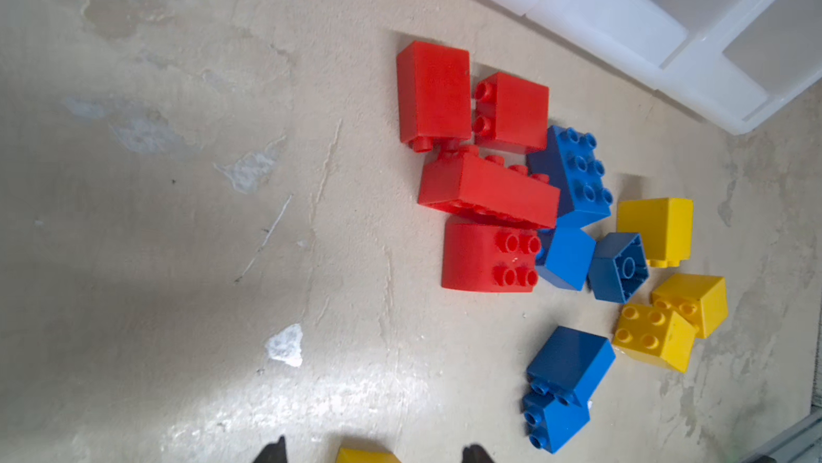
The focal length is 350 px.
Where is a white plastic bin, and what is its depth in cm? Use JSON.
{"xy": [727, 32], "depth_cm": 19.6}
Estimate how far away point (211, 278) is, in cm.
13.9
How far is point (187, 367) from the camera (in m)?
0.137
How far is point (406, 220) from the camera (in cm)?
17.7
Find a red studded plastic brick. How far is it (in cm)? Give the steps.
Pixel: (489, 254)
Endpoints: (444, 252), (534, 259)
Span in the image = √((534 − 444)² + (259 − 252)²) = 90 px
True span ≈ 5.0 cm
Distance from the camera = focal length × true span ÷ span in the image = 350 × 5.0 ÷ 90 = 19.4 cm
